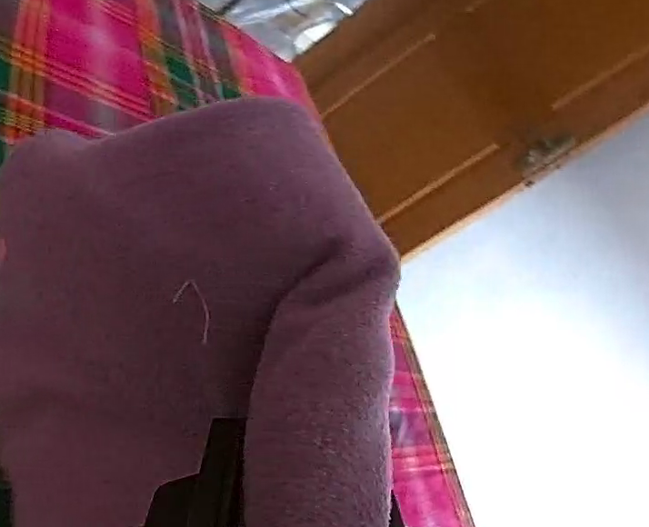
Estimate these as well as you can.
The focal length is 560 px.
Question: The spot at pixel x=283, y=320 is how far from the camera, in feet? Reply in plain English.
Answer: Somewhere near 0.3 feet.

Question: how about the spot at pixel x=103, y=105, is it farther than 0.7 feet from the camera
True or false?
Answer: true

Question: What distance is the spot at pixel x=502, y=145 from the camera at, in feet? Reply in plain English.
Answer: Maybe 4.9 feet.

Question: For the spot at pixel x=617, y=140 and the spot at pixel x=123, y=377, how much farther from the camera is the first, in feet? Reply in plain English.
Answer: 4.5 feet farther.

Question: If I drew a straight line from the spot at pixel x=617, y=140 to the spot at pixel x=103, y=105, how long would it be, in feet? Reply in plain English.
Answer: Close to 5.1 feet.

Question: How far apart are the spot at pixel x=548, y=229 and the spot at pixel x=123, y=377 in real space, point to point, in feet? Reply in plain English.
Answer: Looks like 5.4 feet.

